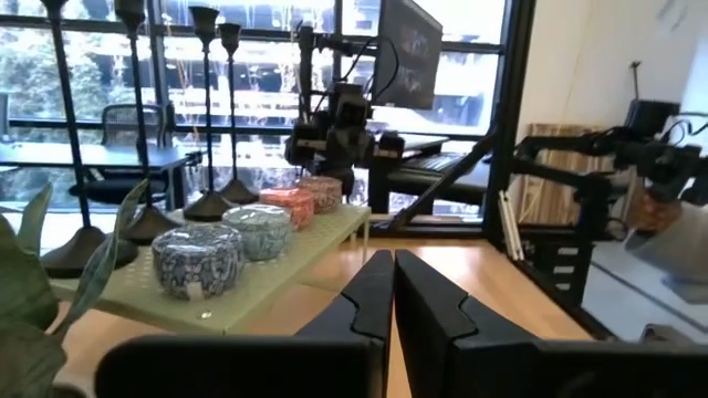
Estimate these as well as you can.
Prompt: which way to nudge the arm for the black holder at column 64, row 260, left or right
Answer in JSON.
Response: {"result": "left"}

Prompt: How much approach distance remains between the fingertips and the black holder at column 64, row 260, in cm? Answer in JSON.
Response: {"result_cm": 15.1}

